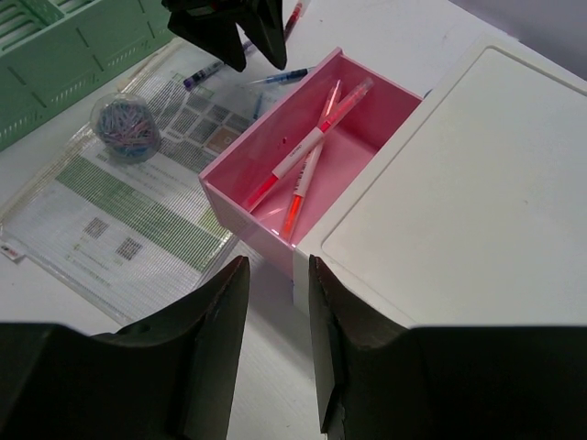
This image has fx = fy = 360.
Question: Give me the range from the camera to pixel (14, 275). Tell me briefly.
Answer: Around 35.3 centimeters.

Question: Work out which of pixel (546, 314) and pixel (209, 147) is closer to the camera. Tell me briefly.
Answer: Should be pixel (546, 314).

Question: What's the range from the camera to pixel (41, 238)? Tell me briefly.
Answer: The depth is 36.7 centimeters.

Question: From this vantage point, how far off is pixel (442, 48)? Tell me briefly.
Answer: Its depth is about 48.8 centimeters.

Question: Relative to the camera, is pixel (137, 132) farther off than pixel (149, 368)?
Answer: yes

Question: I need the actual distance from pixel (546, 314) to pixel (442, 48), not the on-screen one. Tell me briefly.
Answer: Just about 42.4 centimeters.

